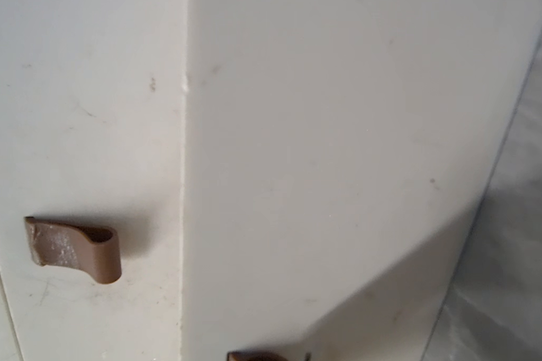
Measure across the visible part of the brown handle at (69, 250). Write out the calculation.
True size ≈ 3.7 cm
Edge pixels: (29, 245), (119, 257)
Size in the image = √((119 - 29)² + (257 - 245)²) = 91 px
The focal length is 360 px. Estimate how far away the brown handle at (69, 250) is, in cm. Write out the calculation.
Depth = focal length × true size / size in the image = 360 × 3.7 / 91 = 14.6 cm
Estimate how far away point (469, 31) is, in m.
0.073
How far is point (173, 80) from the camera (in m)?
0.130
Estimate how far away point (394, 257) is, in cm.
9.5
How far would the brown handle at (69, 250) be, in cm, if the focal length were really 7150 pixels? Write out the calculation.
Depth = focal length × true size / size in the image = 7150 × 3.7 / 91 = 290.7 cm
